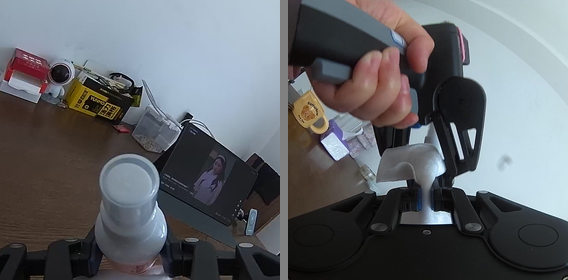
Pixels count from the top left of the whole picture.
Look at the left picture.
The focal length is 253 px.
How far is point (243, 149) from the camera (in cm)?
141.6
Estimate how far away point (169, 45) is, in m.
0.82
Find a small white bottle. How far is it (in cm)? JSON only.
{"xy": [130, 232], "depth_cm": 9.5}
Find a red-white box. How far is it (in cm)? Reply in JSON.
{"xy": [24, 76], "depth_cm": 58.9}
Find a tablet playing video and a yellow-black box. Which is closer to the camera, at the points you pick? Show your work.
Tablet playing video: at (207, 178), depth ≈ 68.2 cm
Yellow-black box: at (99, 103), depth ≈ 77.9 cm
Comparison: 68.2 < 77.9
Closer to the camera: tablet playing video
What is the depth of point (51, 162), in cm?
47.6
